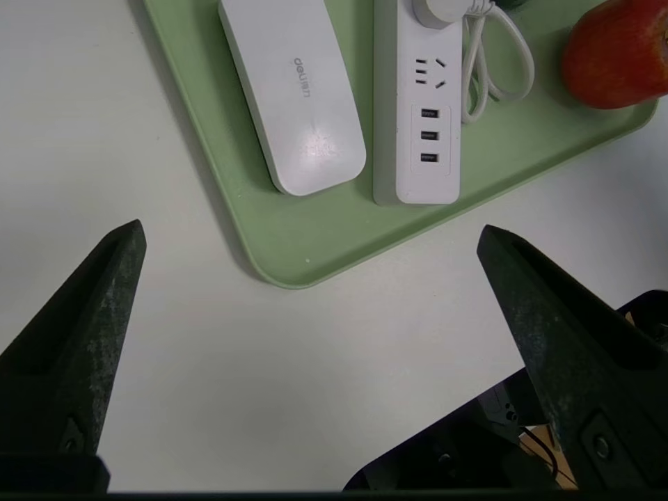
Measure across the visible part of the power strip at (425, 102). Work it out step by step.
True size ≈ 5.6 cm
Opposite edges: (374, 102), (461, 102)
Apparent size = 461 - 374 = 87 px
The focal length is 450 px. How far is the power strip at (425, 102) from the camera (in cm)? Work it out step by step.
Distance = focal length * true size / apparent size = 450 * 5.6 / 87 = 29.0 cm
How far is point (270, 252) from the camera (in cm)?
28.9
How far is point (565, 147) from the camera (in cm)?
35.8
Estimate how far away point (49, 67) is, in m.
0.25
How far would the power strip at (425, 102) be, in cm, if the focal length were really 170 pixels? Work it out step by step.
Distance = focal length * true size / apparent size = 170 * 5.6 / 87 = 10.9 cm
